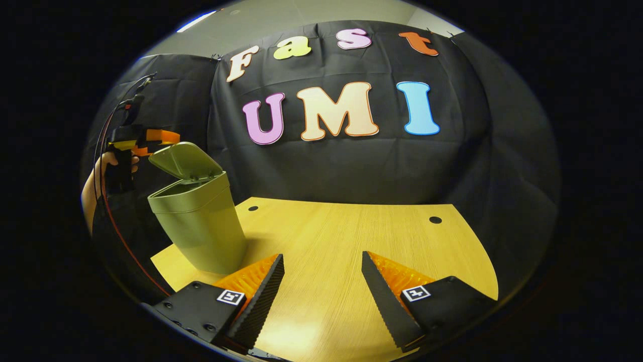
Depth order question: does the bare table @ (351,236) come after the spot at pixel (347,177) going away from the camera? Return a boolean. false
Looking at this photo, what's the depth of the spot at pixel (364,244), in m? 0.461 metres from the camera.
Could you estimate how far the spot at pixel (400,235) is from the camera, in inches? That's 18.5 inches.
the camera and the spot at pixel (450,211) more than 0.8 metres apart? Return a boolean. false
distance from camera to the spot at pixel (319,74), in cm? I'd say 58.3 centimetres.
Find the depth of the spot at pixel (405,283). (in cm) About 8.4 centimetres.
